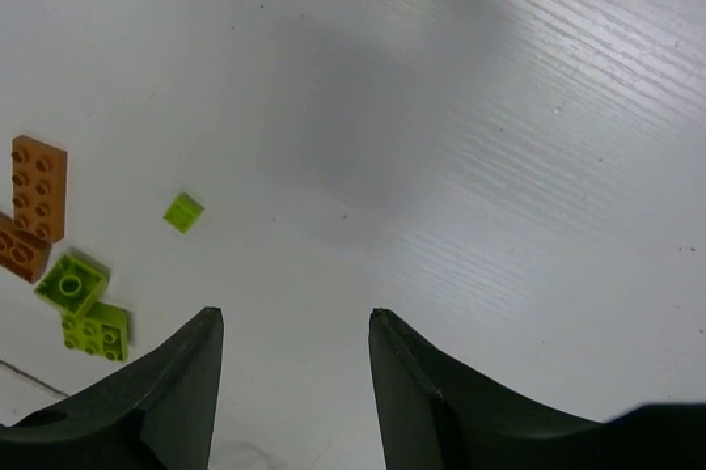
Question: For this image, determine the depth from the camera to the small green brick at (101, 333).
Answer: 34.9 centimeters

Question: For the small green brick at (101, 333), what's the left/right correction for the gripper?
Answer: left 13.4 centimeters

